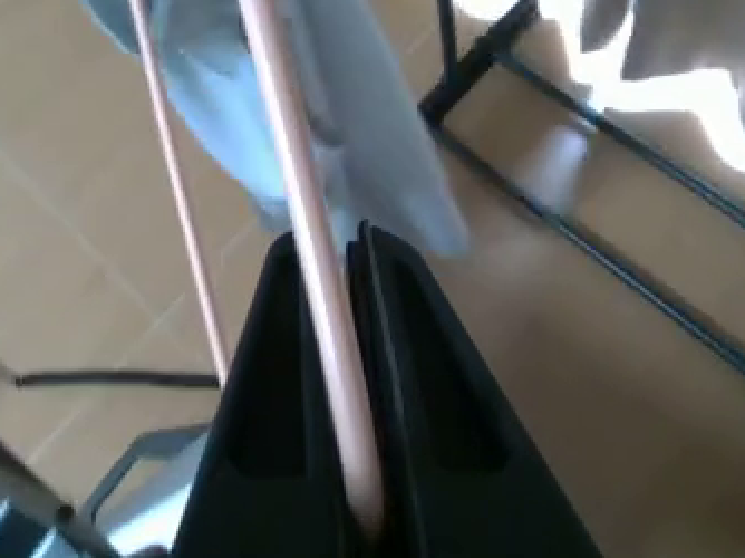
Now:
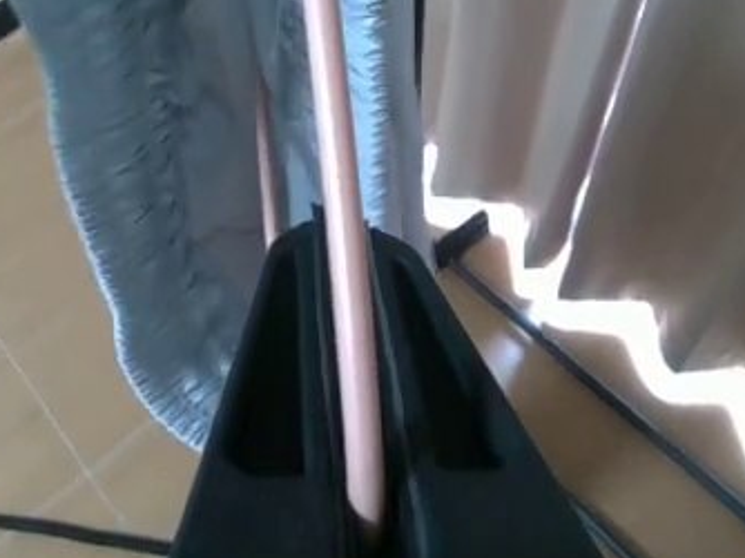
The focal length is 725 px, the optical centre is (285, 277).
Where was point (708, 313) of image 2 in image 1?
out of view
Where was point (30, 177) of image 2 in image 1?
[47, 35]
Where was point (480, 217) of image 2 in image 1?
[529, 0]
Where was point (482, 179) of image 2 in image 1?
out of view
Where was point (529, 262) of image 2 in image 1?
[587, 44]
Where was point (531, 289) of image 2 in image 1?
[591, 73]
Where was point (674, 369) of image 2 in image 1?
out of view
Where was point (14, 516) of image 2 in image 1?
[99, 370]
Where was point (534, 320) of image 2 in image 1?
[596, 106]
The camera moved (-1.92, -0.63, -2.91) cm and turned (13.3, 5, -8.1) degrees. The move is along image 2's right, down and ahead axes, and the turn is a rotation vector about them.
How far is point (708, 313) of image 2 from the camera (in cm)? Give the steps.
Match in image 1: out of view, so can't triangulate
Depth by eye ≈ 98.4 cm
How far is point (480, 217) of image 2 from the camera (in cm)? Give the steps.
Match in image 1: (529, 0)
Lens distortion: small
Without the rotation = (529, 0) rotated by (-13.3, -5, 8.1) degrees = (472, 213)
Parallax in x = 472 − 480 = -8 px, too small to triangulate
Depth by eye ≈ 123.0 cm
